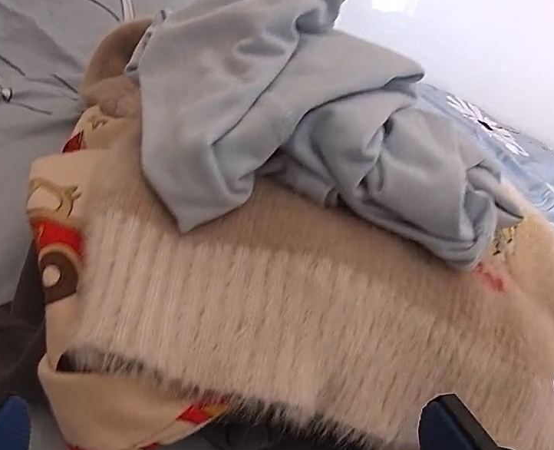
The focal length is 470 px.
The z-distance from the camera to the dark grey garment near x=10, y=330 is 169 millimeters.
The fuzzy cream sweater near x=336, y=315 lies at roughly 150 millimeters from the camera.
The range from the camera to the cartoon-print cloth near x=60, y=238 is 149 millimeters.
From the lens, the crumpled light blue garment near x=290, y=107 is about 151 millimeters away.
Point x=172, y=278 appears at a camera distance of 140 millimeters.
Along the camera's viewing axis, point x=110, y=46 is 391 millimeters out.
The distance between the lens and point x=364, y=274 is 157 millimeters.
